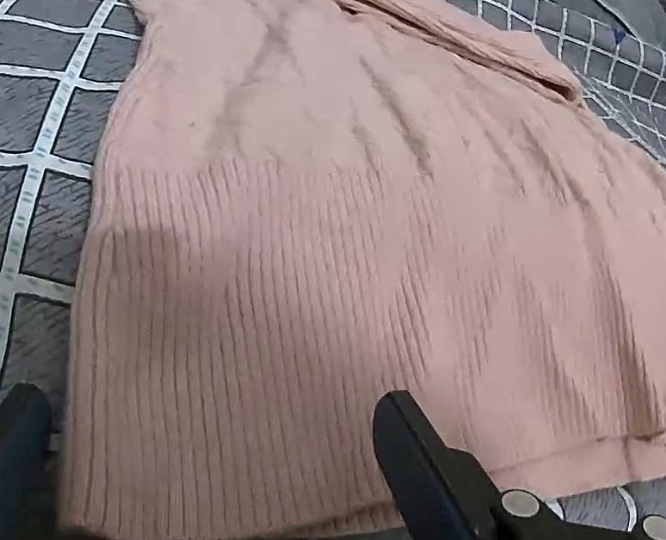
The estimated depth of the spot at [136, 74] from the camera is 6.2 inches.
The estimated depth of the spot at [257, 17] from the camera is 8.9 inches.
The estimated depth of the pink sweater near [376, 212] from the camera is 6.4 inches.
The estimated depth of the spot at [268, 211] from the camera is 5.8 inches.
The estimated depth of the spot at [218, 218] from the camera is 5.5 inches.
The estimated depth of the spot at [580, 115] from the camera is 13.5 inches.
